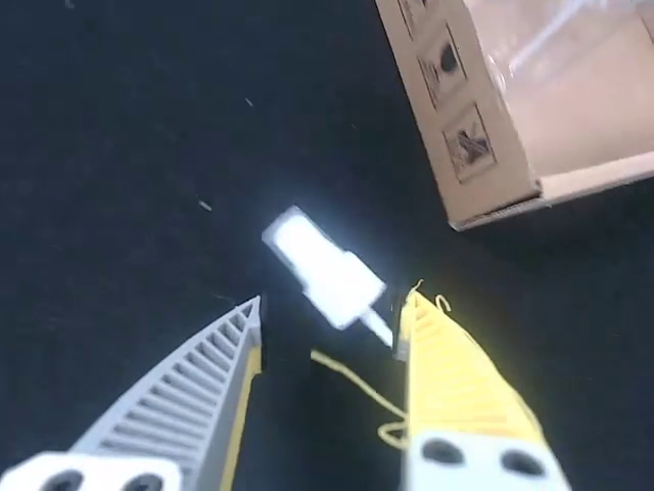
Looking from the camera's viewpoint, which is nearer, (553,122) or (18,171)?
(18,171)

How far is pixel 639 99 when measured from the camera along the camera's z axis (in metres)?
0.23

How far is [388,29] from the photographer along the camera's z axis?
0.672 feet

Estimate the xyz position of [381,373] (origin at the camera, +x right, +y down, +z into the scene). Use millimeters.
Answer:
(25, 50, 175)

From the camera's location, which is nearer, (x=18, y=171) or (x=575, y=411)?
(x=18, y=171)

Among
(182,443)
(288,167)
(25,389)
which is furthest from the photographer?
(288,167)

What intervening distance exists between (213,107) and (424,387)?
0.440 feet

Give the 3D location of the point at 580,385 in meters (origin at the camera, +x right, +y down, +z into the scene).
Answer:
(0.112, 0.061, 0.196)

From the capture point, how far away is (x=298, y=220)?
179 mm

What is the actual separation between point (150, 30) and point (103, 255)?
0.09 meters

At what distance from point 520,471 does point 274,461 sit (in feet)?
0.34

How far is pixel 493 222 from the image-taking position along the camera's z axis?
7.84 inches

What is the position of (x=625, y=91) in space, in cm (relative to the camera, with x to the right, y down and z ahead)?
(15.4, -7.3, 22.9)

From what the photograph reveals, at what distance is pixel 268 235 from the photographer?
6.92 inches

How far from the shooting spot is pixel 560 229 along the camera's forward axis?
207 millimetres

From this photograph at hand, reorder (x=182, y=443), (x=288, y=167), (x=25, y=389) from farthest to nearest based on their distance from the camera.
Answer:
(x=288, y=167) > (x=25, y=389) > (x=182, y=443)

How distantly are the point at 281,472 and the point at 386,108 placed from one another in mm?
148

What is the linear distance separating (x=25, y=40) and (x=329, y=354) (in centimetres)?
16.2

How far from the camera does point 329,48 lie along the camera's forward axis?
0.20m

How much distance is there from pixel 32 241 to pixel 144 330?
0.05 m

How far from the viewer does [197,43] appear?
0.611 ft

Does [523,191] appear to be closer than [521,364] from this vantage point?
Yes

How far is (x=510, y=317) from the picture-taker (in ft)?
0.63
